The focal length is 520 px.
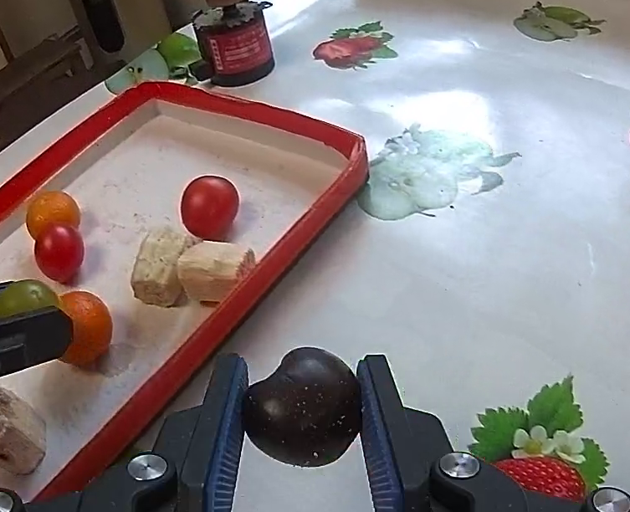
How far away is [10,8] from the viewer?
5.497 ft

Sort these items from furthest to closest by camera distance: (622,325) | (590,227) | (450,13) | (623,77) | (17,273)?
1. (450,13)
2. (623,77)
3. (17,273)
4. (590,227)
5. (622,325)

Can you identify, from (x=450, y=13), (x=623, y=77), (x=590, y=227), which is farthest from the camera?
(x=450, y=13)

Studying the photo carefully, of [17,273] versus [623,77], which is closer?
[17,273]

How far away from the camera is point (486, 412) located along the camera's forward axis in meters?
0.19

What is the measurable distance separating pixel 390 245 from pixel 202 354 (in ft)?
0.36

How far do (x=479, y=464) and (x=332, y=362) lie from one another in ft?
0.16

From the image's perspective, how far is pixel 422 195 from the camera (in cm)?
28.0

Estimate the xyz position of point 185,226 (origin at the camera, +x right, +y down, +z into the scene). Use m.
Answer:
(-0.074, -0.017, 0.288)

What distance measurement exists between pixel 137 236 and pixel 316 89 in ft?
0.58

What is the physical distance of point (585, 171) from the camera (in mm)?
272

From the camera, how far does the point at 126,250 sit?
0.927 feet

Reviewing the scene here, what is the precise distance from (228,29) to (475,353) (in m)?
0.29

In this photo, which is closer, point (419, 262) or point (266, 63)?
point (419, 262)

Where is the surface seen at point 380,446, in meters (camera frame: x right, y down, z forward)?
(0.012, 0.034, 0.087)

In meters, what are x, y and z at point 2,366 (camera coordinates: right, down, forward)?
(-0.097, 0.035, 0.137)

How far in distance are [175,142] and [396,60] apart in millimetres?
184

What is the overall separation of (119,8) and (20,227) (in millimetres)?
1755

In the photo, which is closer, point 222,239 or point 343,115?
point 222,239

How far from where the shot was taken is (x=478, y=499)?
0.228 ft

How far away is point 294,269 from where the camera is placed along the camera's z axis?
258mm

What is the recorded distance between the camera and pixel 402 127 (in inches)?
12.77

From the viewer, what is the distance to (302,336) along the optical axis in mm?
231
